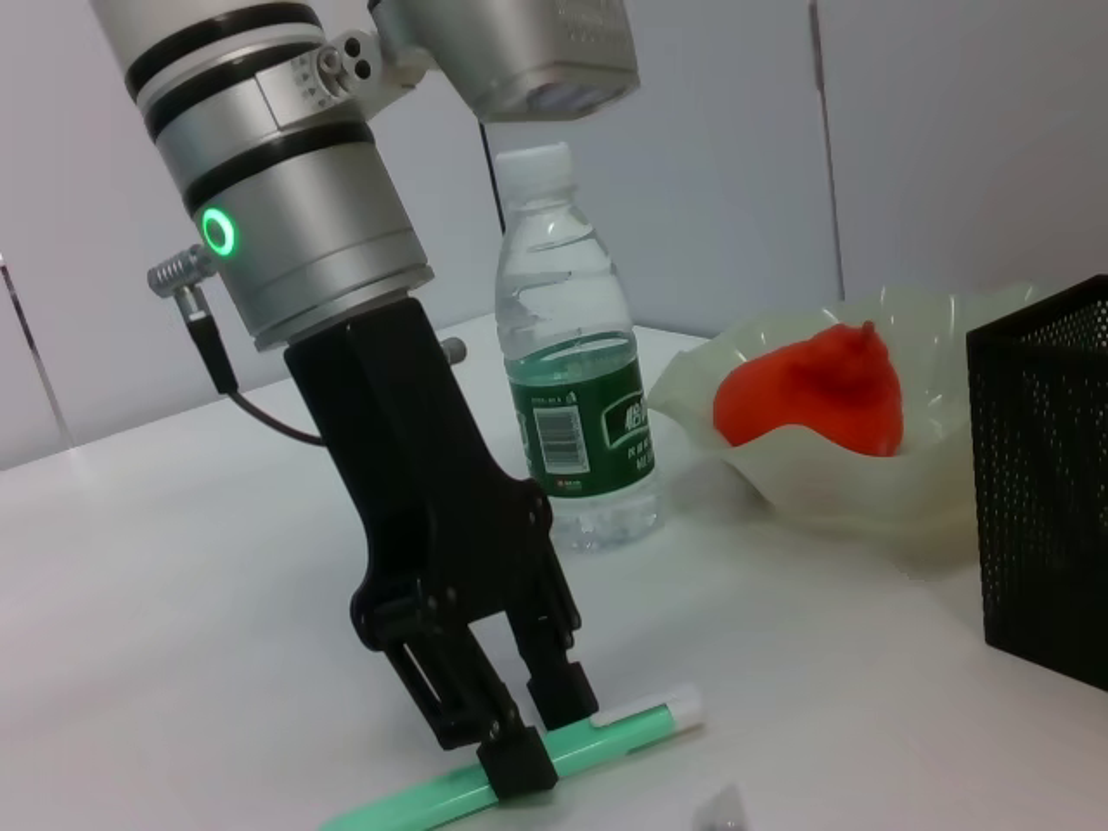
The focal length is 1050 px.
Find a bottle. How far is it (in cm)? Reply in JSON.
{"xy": [563, 315], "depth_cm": 43.8}
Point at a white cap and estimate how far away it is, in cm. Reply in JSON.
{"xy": [528, 173], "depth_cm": 42.5}
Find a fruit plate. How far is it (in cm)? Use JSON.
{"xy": [809, 476], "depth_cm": 42.1}
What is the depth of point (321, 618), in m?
0.47
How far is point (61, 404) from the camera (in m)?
0.80
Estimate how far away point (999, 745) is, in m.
0.31
